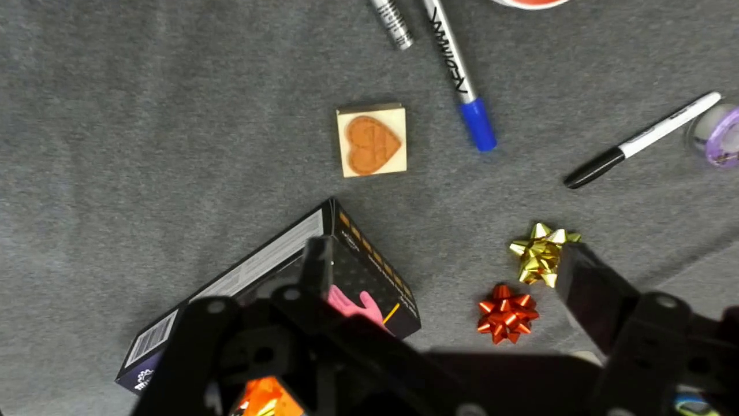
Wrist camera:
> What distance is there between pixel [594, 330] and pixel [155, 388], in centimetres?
12.5 centimetres
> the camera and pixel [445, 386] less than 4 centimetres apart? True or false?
False
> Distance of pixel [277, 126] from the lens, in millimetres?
330 millimetres
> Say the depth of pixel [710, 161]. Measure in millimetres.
388 millimetres
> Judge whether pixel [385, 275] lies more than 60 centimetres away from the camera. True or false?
False
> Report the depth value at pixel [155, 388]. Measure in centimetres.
8.2 centimetres
